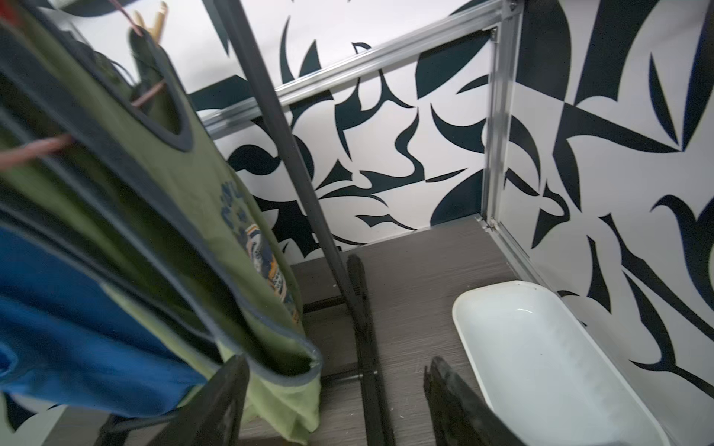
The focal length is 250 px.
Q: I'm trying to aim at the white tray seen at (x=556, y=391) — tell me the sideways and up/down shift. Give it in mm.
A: 307 millimeters right, 275 millimeters down
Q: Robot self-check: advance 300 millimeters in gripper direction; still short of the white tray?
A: No
